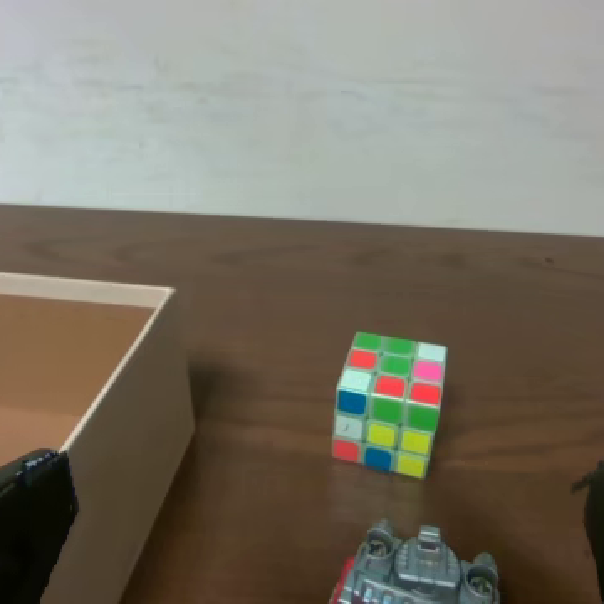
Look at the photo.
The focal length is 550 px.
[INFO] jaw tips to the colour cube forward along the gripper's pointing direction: 17 centimeters.
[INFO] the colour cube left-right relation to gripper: Right.
